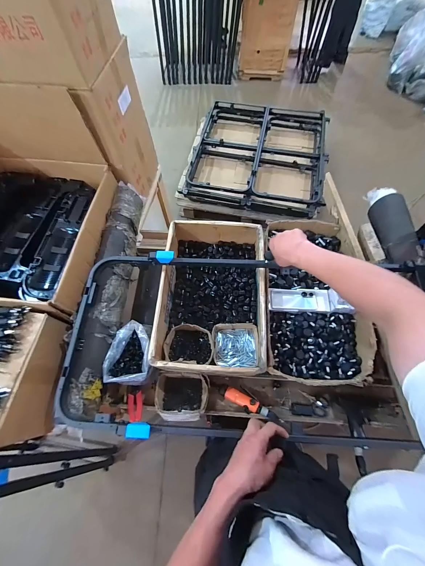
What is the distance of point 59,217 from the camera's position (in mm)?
885

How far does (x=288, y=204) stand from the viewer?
1721mm

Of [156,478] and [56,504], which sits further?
[156,478]

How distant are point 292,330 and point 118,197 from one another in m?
0.823

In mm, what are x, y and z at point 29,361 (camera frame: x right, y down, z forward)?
(-497, 212, 633)

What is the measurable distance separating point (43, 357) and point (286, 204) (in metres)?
1.661

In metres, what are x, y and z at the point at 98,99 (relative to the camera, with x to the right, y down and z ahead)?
(-0.350, -0.563, 0.714)

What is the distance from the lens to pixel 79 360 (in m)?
0.668

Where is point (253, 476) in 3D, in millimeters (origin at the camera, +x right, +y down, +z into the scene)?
(74, 352, 425)

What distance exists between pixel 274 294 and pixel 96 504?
1476 mm

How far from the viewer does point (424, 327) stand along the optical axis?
1.046 ft

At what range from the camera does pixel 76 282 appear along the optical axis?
755mm

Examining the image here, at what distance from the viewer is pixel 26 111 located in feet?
2.451

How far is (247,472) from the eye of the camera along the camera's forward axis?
16.94 inches

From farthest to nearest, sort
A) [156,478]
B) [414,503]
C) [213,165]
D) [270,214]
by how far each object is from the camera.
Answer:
[213,165]
[270,214]
[156,478]
[414,503]

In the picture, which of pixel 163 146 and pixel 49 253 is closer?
pixel 49 253

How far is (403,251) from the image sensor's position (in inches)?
31.23

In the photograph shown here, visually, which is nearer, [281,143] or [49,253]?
[49,253]

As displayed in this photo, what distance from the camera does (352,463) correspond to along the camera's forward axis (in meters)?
0.663

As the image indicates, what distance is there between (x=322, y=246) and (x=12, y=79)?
1130 mm

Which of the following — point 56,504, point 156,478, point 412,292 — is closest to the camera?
point 412,292

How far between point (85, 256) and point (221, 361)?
580 mm

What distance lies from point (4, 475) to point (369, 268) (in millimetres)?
985
